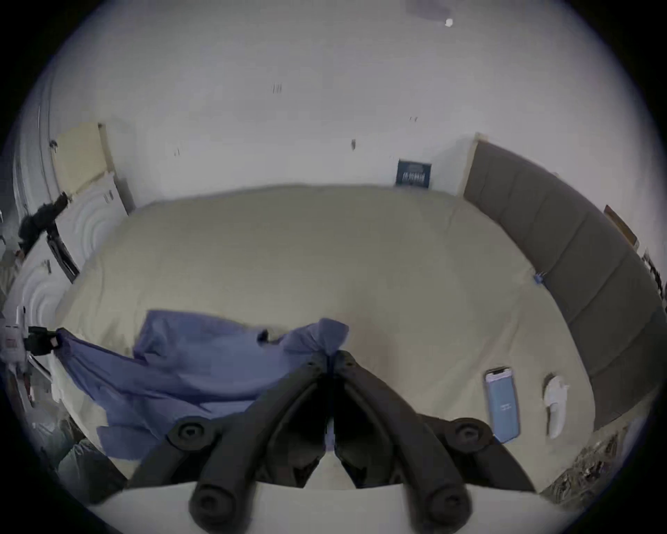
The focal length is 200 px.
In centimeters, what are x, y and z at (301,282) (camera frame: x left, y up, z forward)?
(7.4, -3.5, 45.0)

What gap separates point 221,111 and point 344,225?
2.757 ft

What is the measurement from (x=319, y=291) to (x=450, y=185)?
0.955m

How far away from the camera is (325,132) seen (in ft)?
2.522

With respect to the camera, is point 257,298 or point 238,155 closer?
point 257,298

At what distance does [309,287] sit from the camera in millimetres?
438

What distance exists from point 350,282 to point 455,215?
525 millimetres

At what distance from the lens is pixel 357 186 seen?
92.1 centimetres

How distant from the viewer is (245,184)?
3.054 ft

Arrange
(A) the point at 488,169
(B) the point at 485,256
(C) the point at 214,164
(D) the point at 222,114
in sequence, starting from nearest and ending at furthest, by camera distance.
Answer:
(B) the point at 485,256, (A) the point at 488,169, (D) the point at 222,114, (C) the point at 214,164

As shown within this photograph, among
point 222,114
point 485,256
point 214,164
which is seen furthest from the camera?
point 214,164

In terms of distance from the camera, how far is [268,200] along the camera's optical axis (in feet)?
2.713

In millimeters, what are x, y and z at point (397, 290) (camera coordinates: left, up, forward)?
(-142, -51, 418)

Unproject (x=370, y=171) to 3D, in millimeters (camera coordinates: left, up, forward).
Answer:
(-184, 474, 891)

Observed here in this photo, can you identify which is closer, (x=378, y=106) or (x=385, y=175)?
(x=378, y=106)

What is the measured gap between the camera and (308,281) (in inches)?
17.81

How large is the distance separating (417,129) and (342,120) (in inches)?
13.95

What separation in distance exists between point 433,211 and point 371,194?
279mm

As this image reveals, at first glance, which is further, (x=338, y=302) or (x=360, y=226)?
(x=360, y=226)

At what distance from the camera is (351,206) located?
0.729 m

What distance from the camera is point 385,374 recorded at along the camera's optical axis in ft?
0.965

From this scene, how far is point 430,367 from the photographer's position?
29.2 cm

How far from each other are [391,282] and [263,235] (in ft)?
1.365
